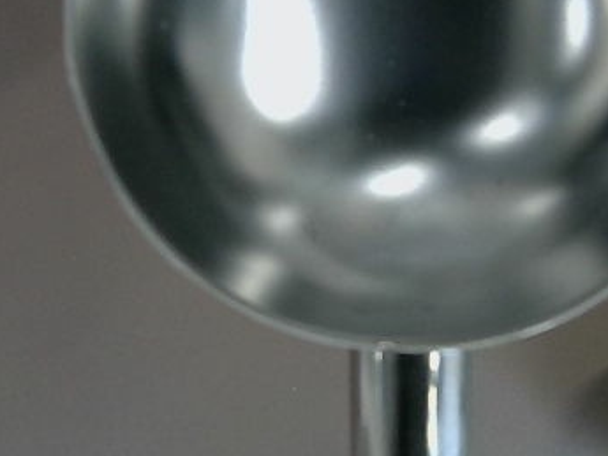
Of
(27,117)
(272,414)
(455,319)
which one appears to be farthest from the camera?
(272,414)

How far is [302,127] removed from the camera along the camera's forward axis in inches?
5.28

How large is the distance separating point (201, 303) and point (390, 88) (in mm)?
218

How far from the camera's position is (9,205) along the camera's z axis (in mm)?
313

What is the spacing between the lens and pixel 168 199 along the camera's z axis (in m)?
0.133

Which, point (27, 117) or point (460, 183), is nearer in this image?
point (460, 183)

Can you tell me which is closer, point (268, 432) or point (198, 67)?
point (198, 67)

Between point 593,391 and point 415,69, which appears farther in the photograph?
point 593,391

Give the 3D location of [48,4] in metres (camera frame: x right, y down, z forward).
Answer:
(-0.089, -0.078, 0.286)

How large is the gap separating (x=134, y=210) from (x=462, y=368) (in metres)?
0.058

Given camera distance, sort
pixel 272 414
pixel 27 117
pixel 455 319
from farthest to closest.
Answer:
pixel 272 414 > pixel 27 117 > pixel 455 319

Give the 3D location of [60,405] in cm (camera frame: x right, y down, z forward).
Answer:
(-10.3, 7.6, 35.0)

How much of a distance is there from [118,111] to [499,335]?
0.071 m

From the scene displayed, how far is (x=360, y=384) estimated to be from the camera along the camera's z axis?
4.45 inches

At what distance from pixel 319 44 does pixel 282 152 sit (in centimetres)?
1.9

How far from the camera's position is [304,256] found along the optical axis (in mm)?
130

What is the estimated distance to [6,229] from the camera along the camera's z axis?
317 millimetres

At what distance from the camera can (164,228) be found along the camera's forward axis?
0.131 metres

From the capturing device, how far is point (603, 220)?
13.6 centimetres

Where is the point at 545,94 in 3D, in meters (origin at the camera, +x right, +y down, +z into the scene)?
(0.040, -0.022, 0.135)

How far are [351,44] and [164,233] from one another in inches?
1.71

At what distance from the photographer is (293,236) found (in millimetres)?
131

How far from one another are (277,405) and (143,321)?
0.071 meters
